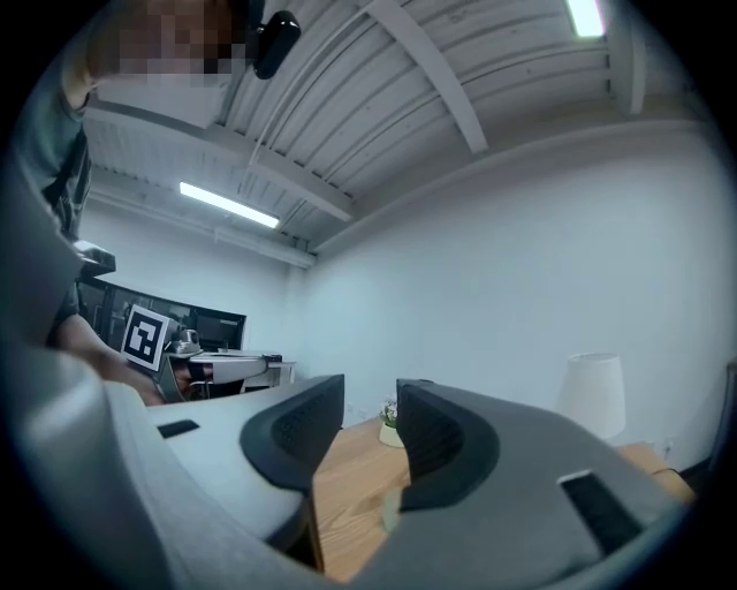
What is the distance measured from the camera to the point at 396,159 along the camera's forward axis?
1.589 meters

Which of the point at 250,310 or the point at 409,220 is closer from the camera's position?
the point at 409,220

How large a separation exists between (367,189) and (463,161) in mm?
1195

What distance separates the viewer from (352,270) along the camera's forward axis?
2.143 metres

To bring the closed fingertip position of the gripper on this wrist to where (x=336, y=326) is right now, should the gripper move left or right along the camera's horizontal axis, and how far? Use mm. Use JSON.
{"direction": "left", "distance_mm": 388}

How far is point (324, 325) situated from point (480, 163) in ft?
8.321

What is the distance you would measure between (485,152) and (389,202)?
1.030 m

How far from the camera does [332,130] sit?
129.9cm

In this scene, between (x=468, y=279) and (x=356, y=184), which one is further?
(x=356, y=184)

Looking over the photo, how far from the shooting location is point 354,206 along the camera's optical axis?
2.221m

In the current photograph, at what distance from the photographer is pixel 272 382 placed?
275.7cm

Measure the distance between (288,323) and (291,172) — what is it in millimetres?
2353

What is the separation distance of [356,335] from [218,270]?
2593 mm

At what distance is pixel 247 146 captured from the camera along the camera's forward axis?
123.0 centimetres

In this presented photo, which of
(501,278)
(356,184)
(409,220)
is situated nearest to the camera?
(501,278)

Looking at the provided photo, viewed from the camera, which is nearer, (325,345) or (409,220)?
(409,220)

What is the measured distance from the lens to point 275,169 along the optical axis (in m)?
1.455

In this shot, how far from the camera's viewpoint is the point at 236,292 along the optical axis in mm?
2598

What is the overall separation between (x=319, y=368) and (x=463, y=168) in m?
2.812

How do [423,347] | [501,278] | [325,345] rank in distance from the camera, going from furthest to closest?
[325,345]
[423,347]
[501,278]

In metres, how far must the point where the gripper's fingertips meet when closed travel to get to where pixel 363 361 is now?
1.767

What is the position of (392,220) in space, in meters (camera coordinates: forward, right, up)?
(1.834, 0.264, 0.733)

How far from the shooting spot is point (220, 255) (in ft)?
8.023

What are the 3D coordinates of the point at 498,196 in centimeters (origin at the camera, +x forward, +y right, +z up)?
(106.9, 100.2, 70.2)

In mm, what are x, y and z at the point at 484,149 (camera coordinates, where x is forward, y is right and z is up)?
(1055, 964, 1148)

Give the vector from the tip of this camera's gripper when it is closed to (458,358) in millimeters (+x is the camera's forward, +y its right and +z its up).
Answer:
(990, 647, -451)

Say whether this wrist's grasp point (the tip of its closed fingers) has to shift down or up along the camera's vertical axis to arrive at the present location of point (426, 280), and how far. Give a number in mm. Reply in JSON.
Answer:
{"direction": "up", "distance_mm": 110}
